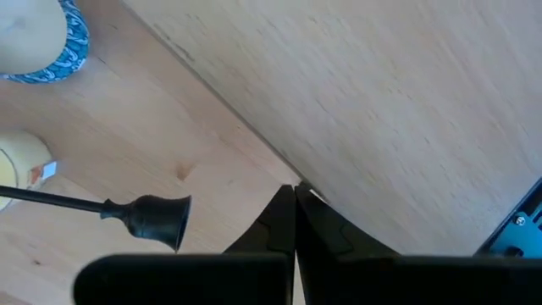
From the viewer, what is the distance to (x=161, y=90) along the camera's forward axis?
0.671 ft

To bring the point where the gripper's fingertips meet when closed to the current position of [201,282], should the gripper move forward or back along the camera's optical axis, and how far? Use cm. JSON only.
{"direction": "back", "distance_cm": 7.5}

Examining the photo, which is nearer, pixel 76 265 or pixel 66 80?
pixel 66 80

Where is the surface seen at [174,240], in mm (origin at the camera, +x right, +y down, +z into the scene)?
(-53, 50, 152)

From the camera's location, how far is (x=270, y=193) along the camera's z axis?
23.9 cm

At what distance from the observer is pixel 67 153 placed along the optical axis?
0.20 m

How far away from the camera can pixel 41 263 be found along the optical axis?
204 mm

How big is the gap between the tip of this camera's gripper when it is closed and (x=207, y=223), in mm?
143

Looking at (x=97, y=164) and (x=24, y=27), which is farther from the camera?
(x=97, y=164)

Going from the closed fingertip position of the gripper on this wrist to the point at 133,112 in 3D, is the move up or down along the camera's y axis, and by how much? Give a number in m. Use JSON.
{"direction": "up", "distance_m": 0.047}

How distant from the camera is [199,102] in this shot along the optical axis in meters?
0.21

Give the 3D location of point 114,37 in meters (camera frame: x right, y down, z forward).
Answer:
(-0.109, -0.079, 0.192)

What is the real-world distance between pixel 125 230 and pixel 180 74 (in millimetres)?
129

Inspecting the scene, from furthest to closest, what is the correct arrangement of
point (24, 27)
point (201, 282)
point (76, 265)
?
1. point (76, 265)
2. point (24, 27)
3. point (201, 282)

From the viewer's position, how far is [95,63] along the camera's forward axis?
19.1 centimetres

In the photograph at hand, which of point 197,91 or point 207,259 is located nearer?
point 207,259

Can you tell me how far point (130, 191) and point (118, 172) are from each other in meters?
0.02

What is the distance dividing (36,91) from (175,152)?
0.10m

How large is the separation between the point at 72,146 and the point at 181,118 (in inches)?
3.12

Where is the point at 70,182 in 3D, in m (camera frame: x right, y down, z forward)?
(-0.146, 0.023, 0.200)

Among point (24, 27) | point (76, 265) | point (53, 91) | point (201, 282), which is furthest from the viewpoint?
point (76, 265)

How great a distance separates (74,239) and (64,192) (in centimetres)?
3.7

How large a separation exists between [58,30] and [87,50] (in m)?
0.02

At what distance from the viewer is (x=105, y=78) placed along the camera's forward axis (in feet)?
0.64

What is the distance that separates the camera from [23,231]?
198mm

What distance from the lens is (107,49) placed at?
0.19 metres

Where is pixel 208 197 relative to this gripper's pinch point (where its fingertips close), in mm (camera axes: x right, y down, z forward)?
(-61, 20, 117)
